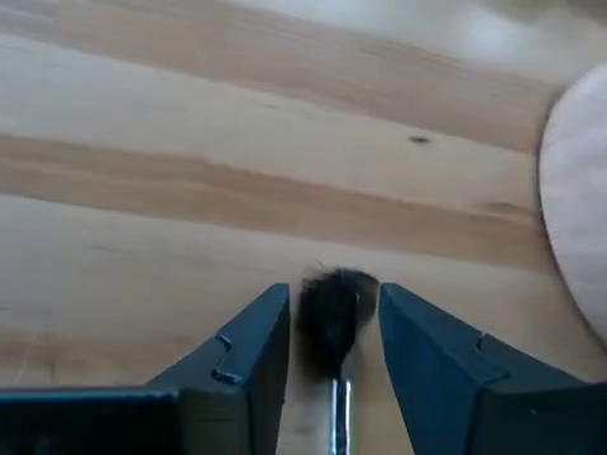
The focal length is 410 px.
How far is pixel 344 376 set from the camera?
12.1 centimetres

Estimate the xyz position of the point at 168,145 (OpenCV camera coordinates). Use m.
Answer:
(-0.040, -0.024, 0.122)

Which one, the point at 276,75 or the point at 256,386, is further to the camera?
the point at 276,75

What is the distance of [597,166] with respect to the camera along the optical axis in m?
0.145

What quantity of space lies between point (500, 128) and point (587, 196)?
0.042 m

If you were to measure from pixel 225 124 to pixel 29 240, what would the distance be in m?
0.063

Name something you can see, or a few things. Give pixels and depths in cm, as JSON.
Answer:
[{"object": "thin dark-tipped makeup brush", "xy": [335, 317], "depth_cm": 12.2}]

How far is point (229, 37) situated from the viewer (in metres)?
0.137

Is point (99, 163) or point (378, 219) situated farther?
point (378, 219)

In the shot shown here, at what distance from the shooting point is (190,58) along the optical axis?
0.430ft

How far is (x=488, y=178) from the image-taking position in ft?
0.518

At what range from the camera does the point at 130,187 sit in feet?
0.378

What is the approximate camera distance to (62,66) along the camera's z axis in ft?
0.385

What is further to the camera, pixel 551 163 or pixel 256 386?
pixel 551 163

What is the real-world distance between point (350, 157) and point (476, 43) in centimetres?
8.6

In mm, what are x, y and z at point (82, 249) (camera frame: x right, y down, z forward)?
(-58, 6, 107)

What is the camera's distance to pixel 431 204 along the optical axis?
0.481ft

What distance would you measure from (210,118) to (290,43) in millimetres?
43
